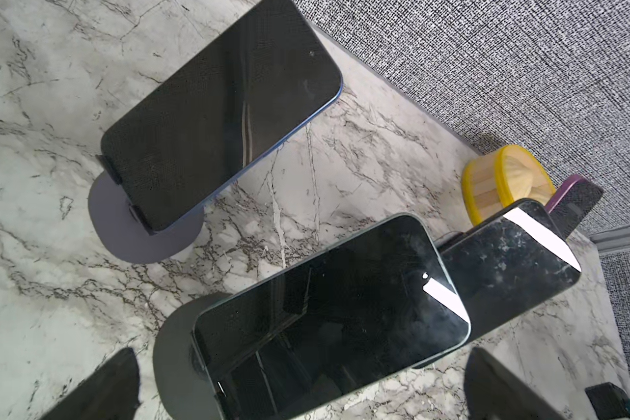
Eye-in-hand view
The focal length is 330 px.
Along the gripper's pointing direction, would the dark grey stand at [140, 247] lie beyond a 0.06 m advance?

Yes.

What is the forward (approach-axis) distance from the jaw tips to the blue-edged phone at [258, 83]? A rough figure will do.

About 0.13 m.

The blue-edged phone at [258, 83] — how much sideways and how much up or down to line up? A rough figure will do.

0.02 m left / 0.05 m up.

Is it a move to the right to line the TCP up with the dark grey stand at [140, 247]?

No.

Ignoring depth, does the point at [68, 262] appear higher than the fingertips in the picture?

Yes.

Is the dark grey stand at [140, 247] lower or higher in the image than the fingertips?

Higher.

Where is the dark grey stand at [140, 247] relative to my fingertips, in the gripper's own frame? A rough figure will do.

0.12 m left / 0.07 m down / 0.14 m forward.

